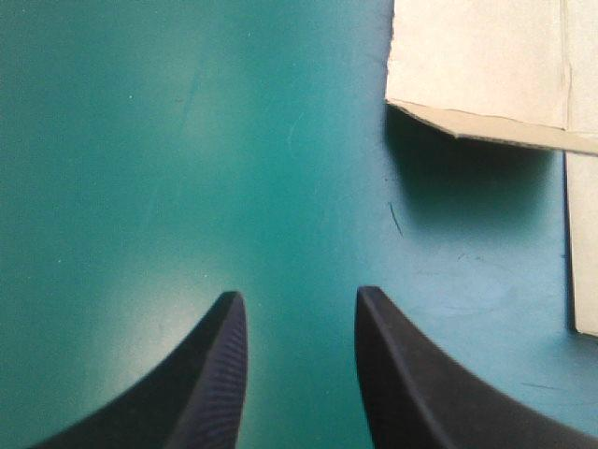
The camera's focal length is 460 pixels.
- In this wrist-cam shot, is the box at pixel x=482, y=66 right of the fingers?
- yes
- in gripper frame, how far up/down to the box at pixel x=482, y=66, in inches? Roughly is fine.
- The up/down move of the end effector in its own frame that lines it up with the box at pixel x=482, y=66 is 2 inches up.
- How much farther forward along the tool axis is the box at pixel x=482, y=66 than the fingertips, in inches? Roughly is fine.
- The gripper's remaining advance to be level with the box at pixel x=482, y=66 is 7 inches.
